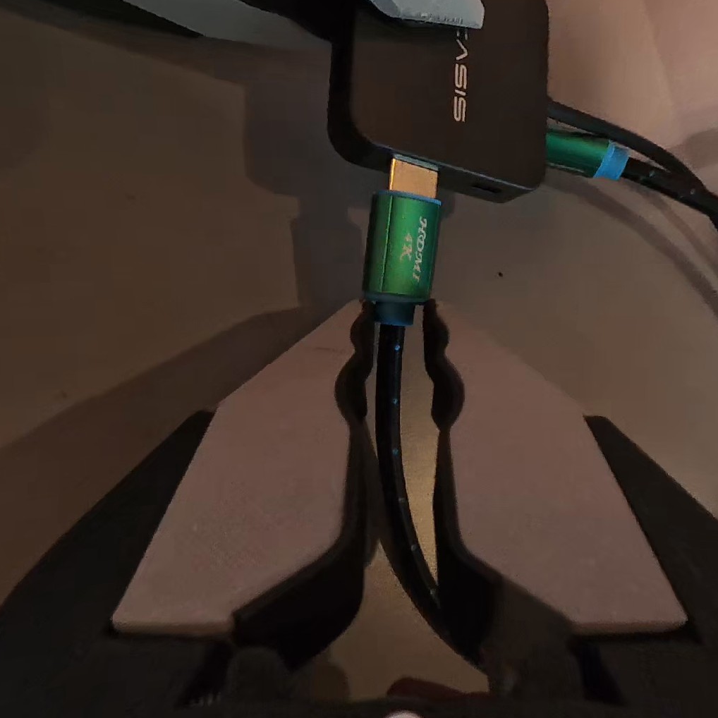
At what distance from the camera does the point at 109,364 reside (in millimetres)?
154

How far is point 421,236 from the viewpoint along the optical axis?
0.144 metres

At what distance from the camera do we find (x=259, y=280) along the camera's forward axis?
0.166 metres

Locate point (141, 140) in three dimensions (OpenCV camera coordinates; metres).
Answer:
(-0.060, -0.061, 0.165)

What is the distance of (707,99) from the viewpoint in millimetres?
220

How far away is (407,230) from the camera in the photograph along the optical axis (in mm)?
142

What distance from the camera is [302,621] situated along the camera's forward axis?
7.0cm

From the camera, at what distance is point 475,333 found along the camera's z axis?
0.117 m

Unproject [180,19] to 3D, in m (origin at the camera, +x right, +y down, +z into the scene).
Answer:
(-0.045, -0.088, 0.151)

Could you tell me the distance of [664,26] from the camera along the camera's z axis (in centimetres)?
22.0

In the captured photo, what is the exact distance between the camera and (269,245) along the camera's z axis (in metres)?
0.169

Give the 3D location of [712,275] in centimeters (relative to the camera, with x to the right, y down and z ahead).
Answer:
(13.6, -3.2, 20.7)
